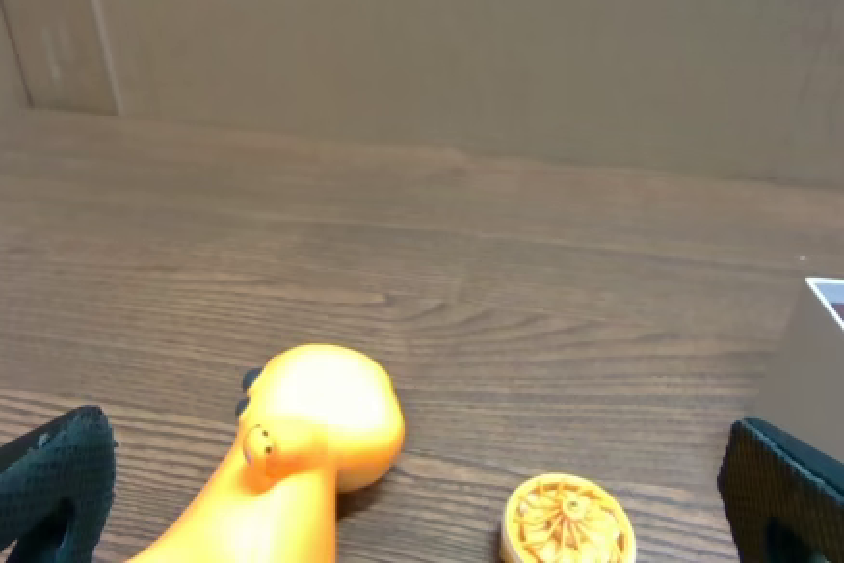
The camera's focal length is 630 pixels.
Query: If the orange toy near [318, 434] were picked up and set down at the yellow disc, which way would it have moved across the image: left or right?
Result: Right
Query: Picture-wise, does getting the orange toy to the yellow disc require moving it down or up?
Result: Down
